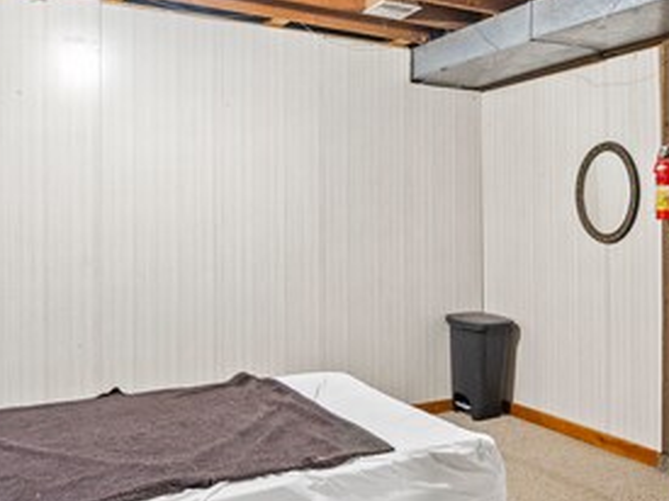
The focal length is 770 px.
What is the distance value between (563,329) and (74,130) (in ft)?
10.2

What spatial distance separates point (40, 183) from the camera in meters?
4.40

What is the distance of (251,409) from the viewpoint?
3.17 m

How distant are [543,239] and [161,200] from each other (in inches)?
93.9

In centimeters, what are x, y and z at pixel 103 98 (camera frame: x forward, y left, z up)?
(452, 123, 84)

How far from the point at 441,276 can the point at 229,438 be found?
9.75 ft

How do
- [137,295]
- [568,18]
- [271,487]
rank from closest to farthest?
[271,487] < [568,18] < [137,295]

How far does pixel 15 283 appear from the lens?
435cm

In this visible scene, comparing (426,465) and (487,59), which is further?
(487,59)

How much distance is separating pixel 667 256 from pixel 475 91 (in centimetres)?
216

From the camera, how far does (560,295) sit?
190 inches

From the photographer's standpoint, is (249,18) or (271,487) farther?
(249,18)

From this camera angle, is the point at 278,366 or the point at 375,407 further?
the point at 278,366

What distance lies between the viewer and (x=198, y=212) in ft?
15.5

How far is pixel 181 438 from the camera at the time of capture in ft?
9.30

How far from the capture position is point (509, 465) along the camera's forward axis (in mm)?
4233

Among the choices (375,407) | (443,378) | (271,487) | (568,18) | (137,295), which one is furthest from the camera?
(443,378)

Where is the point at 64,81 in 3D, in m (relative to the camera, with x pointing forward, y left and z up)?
(4.45, 1.41, 0.91)

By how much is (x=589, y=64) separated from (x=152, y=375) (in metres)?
3.18

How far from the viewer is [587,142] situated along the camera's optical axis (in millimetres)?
4537

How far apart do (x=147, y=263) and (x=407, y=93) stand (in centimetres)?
207

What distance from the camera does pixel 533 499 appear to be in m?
3.70

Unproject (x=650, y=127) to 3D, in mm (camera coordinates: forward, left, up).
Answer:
(4075, -1770, 691)
